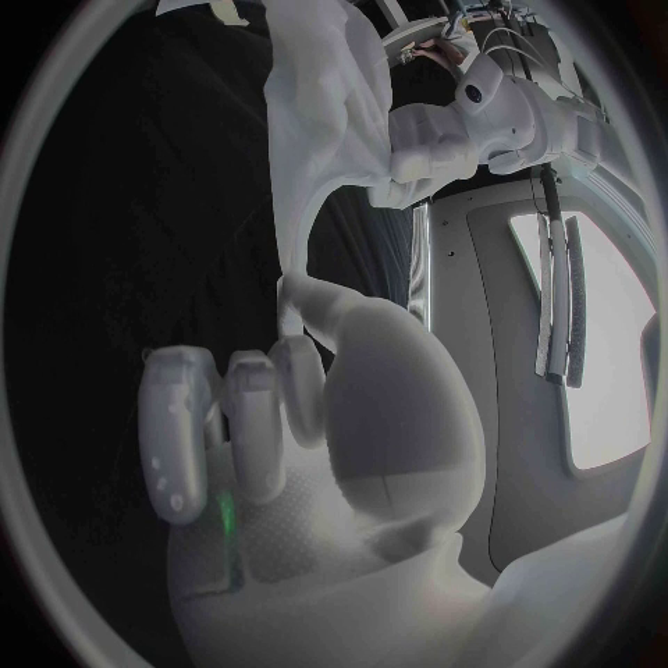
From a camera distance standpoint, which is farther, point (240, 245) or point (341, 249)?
point (341, 249)

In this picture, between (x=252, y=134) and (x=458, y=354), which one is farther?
(x=458, y=354)

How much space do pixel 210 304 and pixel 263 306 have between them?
0.151 meters

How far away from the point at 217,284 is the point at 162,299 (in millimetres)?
137

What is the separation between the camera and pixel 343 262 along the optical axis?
2.735 feet

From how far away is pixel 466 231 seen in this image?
1697 mm

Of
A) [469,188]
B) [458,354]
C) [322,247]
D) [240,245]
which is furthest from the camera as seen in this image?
[469,188]

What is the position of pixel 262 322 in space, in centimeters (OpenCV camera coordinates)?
(-18.2, -2.6, 49.6)

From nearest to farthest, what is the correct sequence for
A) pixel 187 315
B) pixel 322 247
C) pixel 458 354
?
pixel 187 315 → pixel 322 247 → pixel 458 354

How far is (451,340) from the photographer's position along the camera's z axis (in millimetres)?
1341

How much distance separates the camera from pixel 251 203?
18.60 inches

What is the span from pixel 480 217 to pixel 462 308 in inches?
45.20

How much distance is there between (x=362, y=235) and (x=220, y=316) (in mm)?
859

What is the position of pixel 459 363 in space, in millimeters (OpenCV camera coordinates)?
(997, 184, 1213)

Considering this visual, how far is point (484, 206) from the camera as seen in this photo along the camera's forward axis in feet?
5.394

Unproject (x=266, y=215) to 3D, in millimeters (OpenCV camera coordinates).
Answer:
(-192, -294, 517)

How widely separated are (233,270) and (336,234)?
0.510 m

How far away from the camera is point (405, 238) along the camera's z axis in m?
1.807

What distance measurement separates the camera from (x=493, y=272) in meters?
1.312

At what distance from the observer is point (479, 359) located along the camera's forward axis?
1127mm

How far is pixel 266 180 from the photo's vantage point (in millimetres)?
513

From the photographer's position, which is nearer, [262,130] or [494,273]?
[262,130]

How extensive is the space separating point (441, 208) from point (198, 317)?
294.9 cm
